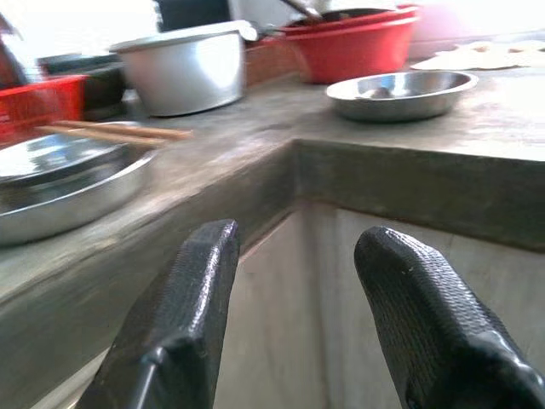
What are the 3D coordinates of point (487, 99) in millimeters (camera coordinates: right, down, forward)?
(258, -127, 417)

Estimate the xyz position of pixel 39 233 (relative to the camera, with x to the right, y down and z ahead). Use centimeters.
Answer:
(-16.2, 2.0, 23.7)

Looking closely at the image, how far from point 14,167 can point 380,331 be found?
35.9 centimetres

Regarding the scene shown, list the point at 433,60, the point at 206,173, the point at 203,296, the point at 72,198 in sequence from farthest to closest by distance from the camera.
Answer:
1. the point at 433,60
2. the point at 206,173
3. the point at 72,198
4. the point at 203,296

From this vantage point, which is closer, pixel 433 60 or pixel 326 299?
pixel 326 299

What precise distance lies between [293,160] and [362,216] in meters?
0.098

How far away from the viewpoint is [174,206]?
0.900ft

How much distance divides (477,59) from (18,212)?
2.413 ft

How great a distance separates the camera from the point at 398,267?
3.00 inches

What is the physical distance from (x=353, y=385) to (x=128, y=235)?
496 millimetres

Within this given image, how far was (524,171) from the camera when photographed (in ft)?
0.863

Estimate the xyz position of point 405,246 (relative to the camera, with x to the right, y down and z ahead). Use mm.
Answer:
(31, 10, 81)

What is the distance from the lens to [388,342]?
7.7 centimetres

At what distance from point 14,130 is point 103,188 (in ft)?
1.102

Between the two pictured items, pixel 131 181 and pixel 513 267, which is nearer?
pixel 131 181

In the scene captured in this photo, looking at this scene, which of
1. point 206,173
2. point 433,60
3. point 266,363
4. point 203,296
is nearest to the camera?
point 203,296

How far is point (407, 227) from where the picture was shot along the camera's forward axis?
1.154 ft

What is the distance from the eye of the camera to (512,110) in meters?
0.370

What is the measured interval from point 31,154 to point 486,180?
413 mm

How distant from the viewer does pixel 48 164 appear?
0.335 meters

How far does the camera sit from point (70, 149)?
0.336m

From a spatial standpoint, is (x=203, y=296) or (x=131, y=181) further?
(x=131, y=181)

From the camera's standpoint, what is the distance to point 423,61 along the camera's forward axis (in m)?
0.732
